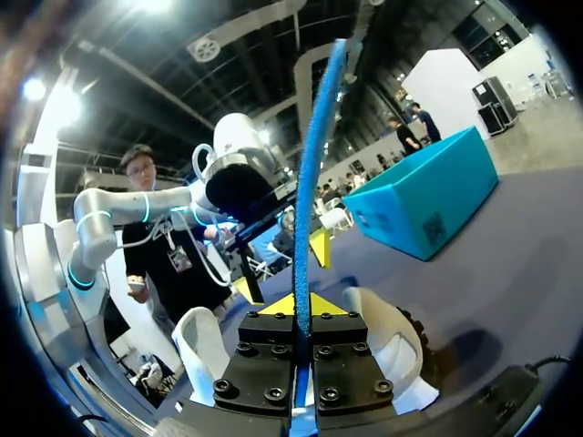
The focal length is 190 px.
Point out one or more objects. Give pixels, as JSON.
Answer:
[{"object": "dark table", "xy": [509, 272]}]

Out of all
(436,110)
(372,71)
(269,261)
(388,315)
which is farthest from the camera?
(372,71)

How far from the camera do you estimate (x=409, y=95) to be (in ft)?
13.986

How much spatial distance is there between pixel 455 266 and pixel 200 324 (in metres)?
0.309

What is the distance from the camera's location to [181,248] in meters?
0.787

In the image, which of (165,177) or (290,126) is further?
(290,126)

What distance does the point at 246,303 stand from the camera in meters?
0.685

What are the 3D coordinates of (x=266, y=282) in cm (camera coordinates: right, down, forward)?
(-17.0, 26.4, 82.3)

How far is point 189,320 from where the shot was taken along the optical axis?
0.110m

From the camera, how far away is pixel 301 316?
8.3 cm

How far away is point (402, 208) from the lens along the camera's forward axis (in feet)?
0.872

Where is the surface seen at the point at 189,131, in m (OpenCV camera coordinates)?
(-3.604, -2.890, 4.705)

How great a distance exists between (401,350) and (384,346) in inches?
0.50

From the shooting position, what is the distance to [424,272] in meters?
0.251

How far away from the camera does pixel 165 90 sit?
9.515ft

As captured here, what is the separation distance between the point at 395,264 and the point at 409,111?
7.319 meters

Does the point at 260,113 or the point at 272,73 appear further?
the point at 260,113

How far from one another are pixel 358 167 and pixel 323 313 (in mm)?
7142
